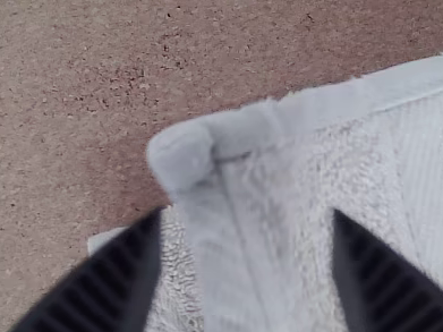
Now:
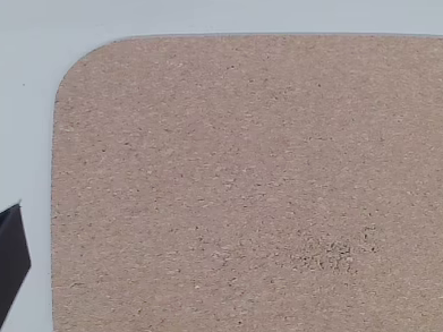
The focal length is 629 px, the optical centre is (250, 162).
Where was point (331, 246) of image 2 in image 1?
[115, 73]
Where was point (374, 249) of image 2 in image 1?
[180, 65]
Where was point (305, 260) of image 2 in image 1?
[82, 100]
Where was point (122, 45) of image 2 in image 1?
out of view
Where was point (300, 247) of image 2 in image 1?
[74, 84]
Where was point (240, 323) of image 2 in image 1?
[13, 206]
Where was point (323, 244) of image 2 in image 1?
[104, 72]
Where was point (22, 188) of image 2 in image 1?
out of view
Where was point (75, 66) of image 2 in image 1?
out of view
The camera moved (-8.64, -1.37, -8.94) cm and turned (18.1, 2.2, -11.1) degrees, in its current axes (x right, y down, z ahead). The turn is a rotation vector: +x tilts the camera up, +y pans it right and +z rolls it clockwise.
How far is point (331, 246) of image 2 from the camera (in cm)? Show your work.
In image 1: (115, 73)
Lens distortion: small
With the camera's turn undone = (115, 73) rotated by (-18.1, -2.2, 11.1) degrees = (90, 245)
Parallax in x = 90 − 331 = -241 px
Pixels from centre = 90 − 250 = -160 px
Depth = (focal length × move right − pixels from centre × move ahead) / parallax = (629 × (-8.64) − (-160) × (-8.94)) / (-241) = (-5434.56 − 1430.4) / (-241) = -6864.96 / (-241) = 28.5 cm
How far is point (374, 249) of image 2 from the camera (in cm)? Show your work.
In image 1: (180, 65)
Lens distortion: small
With the camera's turn undone = (180, 65) rotated by (-18.1, -2.2, 11.1) degrees = (156, 250)
Parallax in x = 156 − 374 = -218 px
Pixels from centre = 156 − 250 = -94 px
Depth = (focal length × move right − pixels from centre × move ahead) / parallax = (629 × (-8.64) − (-94) × (-8.94)) / (-218) = (-5434.56 − 840.36) / (-218) = -6274.92 / (-218) = 28.8 cm
